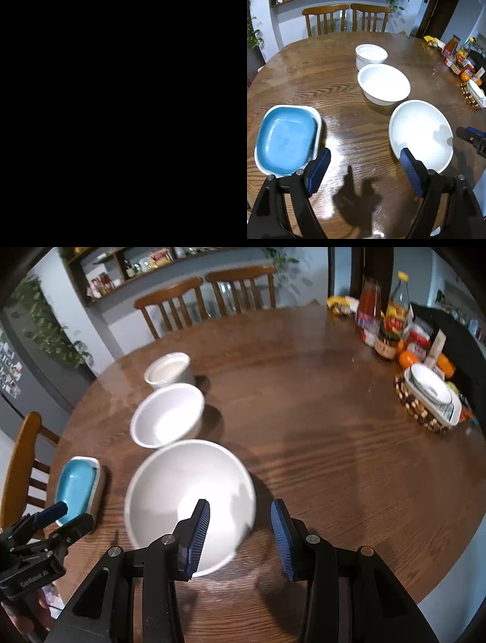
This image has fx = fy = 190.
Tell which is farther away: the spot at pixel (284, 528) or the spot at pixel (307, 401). the spot at pixel (307, 401)
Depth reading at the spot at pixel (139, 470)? 19.4 centimeters
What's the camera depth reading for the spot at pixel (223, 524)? 20.3 centimeters
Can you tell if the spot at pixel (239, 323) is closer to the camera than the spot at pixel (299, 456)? no
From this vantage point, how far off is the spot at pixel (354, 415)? 25.0 centimeters
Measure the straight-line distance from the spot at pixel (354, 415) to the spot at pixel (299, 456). 12.2 centimeters
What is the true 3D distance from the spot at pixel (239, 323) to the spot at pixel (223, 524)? 52.6 centimeters
